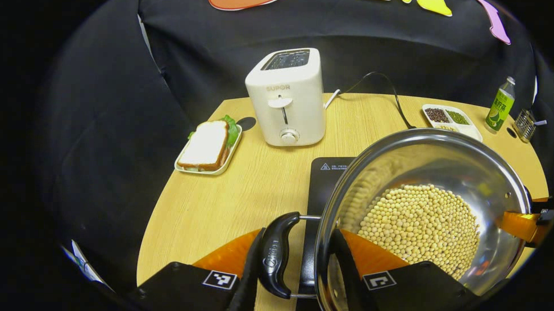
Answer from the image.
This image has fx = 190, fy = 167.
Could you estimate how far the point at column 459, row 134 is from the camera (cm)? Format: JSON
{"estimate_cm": 12.7}
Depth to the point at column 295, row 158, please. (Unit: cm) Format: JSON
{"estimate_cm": 33.0}
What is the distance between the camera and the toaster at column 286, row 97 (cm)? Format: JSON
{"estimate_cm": 25.9}
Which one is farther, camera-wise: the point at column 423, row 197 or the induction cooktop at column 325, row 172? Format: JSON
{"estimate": "induction cooktop at column 325, row 172"}
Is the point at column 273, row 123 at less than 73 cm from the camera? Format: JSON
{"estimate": true}
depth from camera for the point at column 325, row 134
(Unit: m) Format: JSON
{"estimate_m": 0.357}
